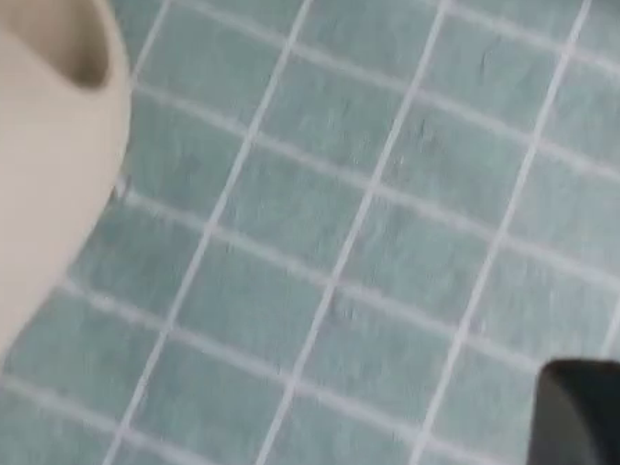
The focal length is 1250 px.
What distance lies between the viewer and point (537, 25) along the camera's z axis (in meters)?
0.487

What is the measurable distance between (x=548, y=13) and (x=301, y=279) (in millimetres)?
138

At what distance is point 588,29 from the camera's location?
490 millimetres

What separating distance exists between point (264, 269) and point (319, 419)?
5.5 centimetres

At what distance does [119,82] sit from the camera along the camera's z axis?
0.431 m

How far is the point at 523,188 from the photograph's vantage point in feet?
1.559

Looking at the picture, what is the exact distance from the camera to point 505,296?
468mm

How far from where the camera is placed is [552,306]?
0.470 metres

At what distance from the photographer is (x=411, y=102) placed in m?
0.473

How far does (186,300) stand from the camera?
1.464ft

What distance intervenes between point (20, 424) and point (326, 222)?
0.427 feet

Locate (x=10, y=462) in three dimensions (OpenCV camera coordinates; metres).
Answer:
(-0.102, 0.079, 0.426)

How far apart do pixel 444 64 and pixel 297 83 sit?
0.055 metres

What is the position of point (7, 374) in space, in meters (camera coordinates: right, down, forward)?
(-0.104, 0.050, 0.430)

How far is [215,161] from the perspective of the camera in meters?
0.456

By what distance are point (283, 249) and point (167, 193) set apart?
0.151ft

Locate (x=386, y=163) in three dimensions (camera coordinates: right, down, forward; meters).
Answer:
(0.027, -0.025, 0.468)
